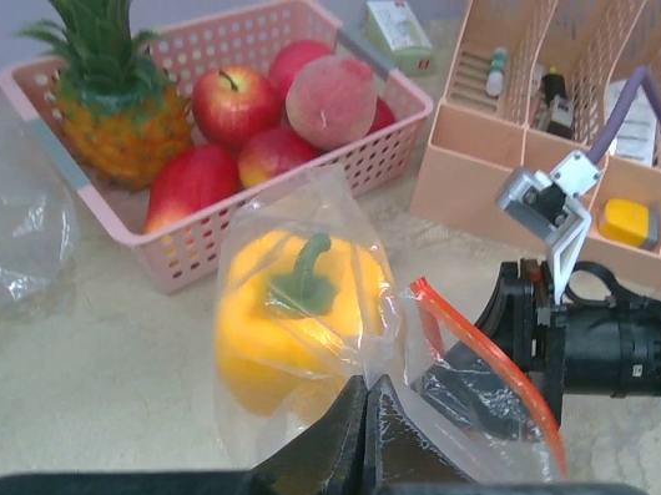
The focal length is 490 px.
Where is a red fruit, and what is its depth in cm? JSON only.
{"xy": [200, 177], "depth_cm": 37.9}
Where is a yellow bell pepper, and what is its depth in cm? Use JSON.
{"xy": [299, 298], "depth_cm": 16.3}
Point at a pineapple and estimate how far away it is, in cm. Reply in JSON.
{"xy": [122, 109], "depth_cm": 35.6}
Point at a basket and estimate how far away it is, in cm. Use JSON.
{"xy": [178, 254], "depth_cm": 35.1}
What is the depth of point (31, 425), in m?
0.322
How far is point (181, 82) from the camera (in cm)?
47.2
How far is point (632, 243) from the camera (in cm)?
46.6
